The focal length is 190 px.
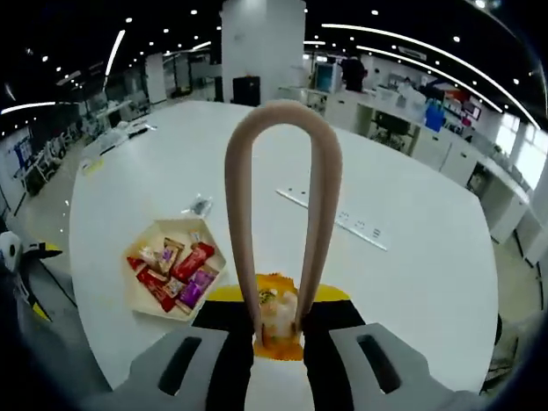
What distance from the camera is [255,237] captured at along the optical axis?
0.352m

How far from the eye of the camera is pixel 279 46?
7.005 ft

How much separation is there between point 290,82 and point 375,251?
2603mm

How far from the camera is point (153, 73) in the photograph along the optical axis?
3977 millimetres

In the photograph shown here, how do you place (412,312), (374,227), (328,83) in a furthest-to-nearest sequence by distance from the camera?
(328,83) > (374,227) > (412,312)

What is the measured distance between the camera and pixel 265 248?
13.12 inches

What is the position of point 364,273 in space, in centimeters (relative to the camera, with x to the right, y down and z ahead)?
(16.2, 12.3, 29.1)

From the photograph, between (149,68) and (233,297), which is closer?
(233,297)

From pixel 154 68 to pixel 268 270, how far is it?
7.016 meters

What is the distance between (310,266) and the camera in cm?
6.4

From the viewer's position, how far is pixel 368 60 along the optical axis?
3991 mm

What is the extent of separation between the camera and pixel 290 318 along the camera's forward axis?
0.095 m

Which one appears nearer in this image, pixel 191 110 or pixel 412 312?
pixel 412 312

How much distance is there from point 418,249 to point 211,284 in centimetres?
42.0

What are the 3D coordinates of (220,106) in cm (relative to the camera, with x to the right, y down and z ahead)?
(-39.6, -72.3, 119.2)

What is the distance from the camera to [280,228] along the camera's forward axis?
369 mm

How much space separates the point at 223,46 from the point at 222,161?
3.235 m

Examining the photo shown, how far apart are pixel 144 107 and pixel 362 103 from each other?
6271 millimetres

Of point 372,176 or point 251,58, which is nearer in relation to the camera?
point 372,176

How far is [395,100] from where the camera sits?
4.793ft

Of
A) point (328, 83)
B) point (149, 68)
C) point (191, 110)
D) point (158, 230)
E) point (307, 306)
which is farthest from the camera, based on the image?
point (149, 68)

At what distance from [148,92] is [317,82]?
18.544ft

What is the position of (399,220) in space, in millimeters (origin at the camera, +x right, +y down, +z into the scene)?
(309, 39, 383)
